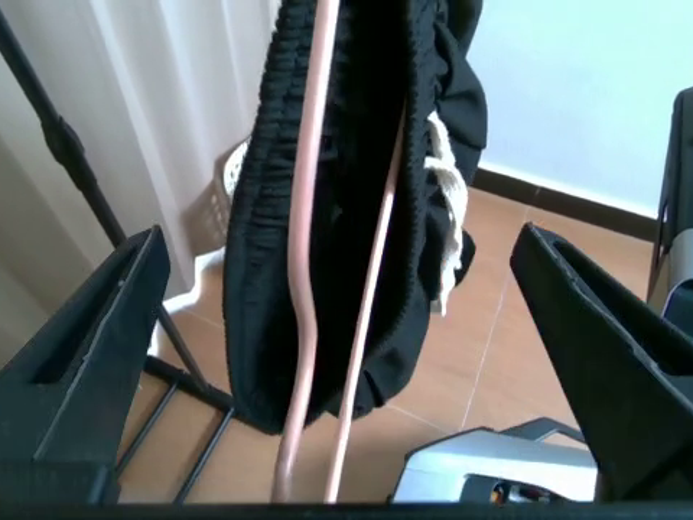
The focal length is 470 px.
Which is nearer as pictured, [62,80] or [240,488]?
[62,80]

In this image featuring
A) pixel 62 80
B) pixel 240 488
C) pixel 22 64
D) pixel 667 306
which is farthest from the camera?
pixel 240 488

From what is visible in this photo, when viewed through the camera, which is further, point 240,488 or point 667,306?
point 240,488

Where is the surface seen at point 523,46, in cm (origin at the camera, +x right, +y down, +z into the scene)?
(46.4, -56.2, 127.5)

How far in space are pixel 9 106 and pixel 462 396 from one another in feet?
3.71

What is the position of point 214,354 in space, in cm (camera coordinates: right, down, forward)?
(-35.9, 25.7, 125.1)

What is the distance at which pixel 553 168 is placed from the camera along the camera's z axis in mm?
1498

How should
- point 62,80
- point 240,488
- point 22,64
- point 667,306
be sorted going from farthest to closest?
1. point 240,488
2. point 62,80
3. point 22,64
4. point 667,306

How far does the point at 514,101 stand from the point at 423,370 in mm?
811

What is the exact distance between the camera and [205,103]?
109.1cm

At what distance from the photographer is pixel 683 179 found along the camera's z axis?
0.42 m

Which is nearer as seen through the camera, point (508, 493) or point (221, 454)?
point (508, 493)

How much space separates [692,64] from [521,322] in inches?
28.83

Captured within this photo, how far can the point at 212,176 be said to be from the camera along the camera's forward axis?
1.23m

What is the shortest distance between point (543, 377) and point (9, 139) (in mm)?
1271

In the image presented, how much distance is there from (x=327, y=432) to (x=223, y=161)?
0.75 m

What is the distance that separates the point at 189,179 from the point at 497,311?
0.92 m

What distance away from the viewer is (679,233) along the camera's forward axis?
0.39m

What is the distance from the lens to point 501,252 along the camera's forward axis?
149.0cm

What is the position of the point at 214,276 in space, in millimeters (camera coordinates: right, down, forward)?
(-400, 51, 1396)

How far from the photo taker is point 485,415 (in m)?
1.18

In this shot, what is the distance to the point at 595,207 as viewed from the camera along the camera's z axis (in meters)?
1.51

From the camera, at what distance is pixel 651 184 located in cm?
140.1
